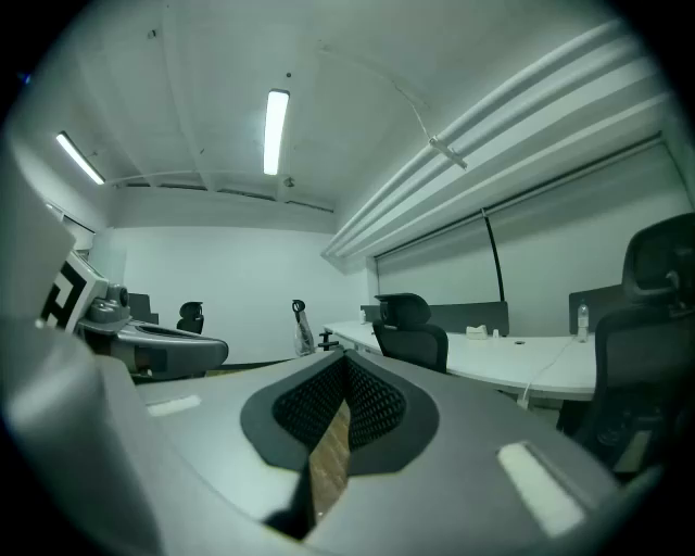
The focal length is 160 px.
The spot at pixel (319, 125): less than 100 cm from camera? -> no
Compute the depth of the spot at pixel (210, 258) in camera coordinates. Use cm. -> around 221 cm
the depth at the spot at pixel (227, 182) in cm? -> around 247 cm
In this image, which is closer: the spot at pixel (211, 289) or the spot at pixel (286, 196)? -> the spot at pixel (211, 289)
The spot at pixel (363, 343) — depth in cm? -> around 134 cm
